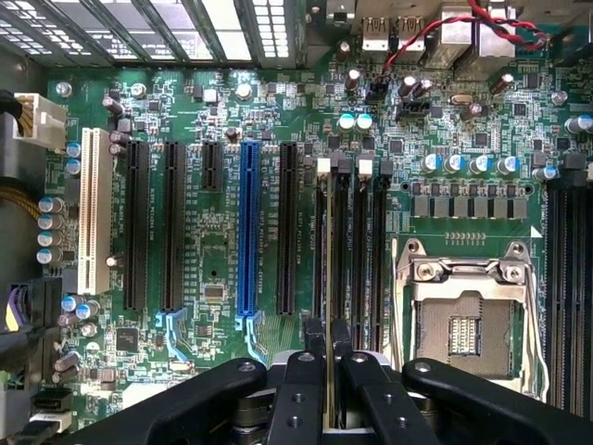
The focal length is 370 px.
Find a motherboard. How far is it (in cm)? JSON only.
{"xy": [264, 201], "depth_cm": 19.8}
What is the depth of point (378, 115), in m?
0.197
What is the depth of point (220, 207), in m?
0.199
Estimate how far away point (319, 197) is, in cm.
19.5
